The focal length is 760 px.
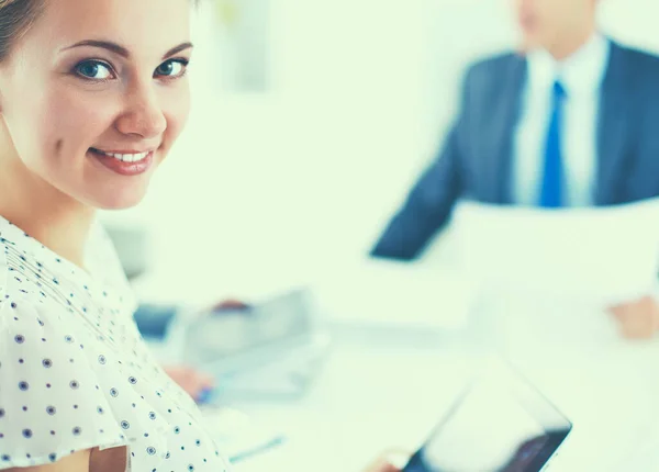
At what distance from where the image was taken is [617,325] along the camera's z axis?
116cm

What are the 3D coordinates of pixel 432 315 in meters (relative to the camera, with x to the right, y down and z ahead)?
(0.16, 0.13, 1.20)

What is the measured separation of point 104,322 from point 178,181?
1227 millimetres

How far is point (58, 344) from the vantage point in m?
0.55

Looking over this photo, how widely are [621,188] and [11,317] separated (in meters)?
0.94

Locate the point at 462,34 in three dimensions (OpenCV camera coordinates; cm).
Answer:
(23, -34, 129)

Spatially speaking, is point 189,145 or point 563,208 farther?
point 189,145

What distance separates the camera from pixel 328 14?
1444 mm

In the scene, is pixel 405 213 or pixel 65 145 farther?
pixel 405 213

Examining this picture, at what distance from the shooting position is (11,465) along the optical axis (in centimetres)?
53

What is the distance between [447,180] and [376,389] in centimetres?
47

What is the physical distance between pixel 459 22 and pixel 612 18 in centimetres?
25

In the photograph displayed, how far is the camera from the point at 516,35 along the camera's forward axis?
4.06 ft

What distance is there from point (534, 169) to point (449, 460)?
2.01 feet

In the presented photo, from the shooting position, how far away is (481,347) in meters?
1.15

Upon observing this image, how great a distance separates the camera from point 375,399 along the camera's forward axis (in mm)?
1018

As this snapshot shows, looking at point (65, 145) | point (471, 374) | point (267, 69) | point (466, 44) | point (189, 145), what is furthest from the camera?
point (189, 145)

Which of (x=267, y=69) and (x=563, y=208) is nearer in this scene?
(x=563, y=208)

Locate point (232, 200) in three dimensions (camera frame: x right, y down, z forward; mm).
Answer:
(-233, -86, 1829)

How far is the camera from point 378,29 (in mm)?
1390

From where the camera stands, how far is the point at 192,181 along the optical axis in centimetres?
189

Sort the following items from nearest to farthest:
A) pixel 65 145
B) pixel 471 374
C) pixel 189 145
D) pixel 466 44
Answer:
pixel 65 145 → pixel 471 374 → pixel 466 44 → pixel 189 145

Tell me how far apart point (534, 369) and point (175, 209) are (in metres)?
1.13
